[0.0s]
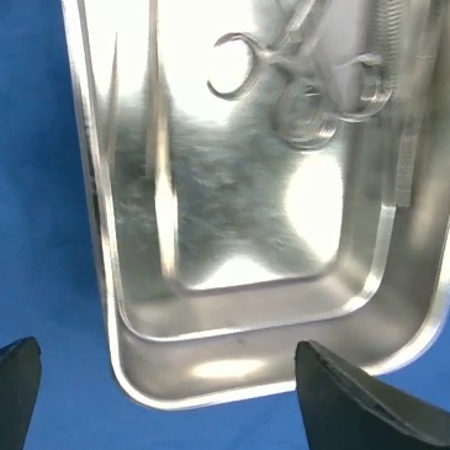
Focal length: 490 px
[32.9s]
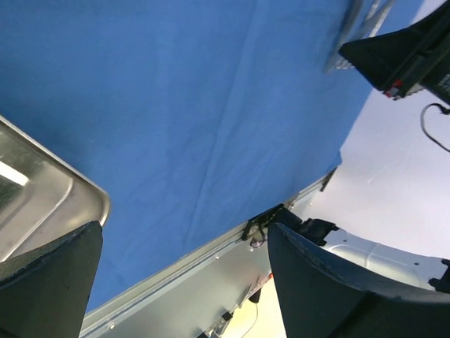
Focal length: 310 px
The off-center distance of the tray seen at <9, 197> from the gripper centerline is 0.129 meters to the left.
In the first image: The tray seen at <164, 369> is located 0.094 meters from the end effector's fingertips.
